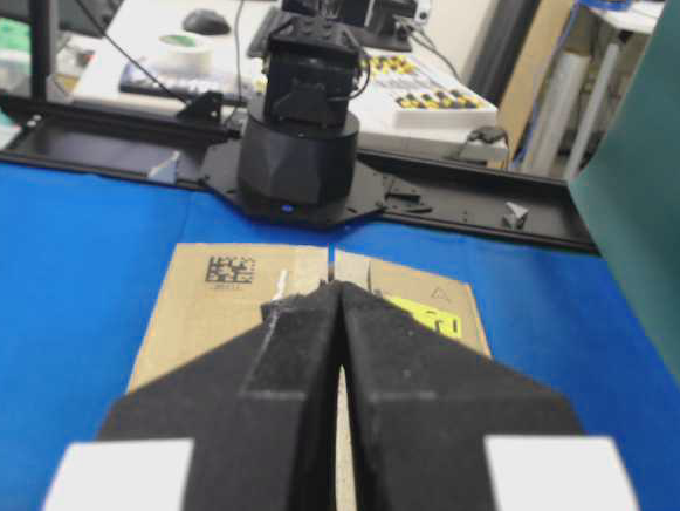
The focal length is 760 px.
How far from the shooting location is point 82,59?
2.674 meters

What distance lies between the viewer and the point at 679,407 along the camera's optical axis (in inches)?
25.63

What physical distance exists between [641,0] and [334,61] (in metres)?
2.155

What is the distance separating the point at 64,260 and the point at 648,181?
0.583 metres

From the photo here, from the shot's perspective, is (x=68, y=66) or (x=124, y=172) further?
(x=68, y=66)

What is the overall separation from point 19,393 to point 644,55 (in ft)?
2.362

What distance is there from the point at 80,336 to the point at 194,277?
0.153m

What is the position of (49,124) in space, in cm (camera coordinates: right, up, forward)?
(-34.5, 15.5, 90.6)

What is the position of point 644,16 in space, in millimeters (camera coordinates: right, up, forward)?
(949, 743, 2384)

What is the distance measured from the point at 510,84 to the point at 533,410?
107.04 inches

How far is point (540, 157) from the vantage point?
2.828 meters

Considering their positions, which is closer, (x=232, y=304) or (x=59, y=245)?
(x=232, y=304)

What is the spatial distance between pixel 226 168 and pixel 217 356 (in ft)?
2.457

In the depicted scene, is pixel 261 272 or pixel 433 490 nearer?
pixel 433 490

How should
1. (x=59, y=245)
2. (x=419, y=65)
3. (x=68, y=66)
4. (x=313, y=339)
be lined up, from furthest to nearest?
(x=68, y=66)
(x=419, y=65)
(x=59, y=245)
(x=313, y=339)

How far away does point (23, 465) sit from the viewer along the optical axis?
18.44 inches

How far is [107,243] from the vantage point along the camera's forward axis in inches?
27.80

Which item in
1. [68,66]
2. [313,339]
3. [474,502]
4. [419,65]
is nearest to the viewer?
[474,502]

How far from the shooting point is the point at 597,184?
0.917 m

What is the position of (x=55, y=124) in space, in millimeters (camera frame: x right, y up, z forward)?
(-339, 155, 909)

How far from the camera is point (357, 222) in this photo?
835 millimetres

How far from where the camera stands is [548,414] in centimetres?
9.1

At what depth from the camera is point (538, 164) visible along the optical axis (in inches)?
111.91
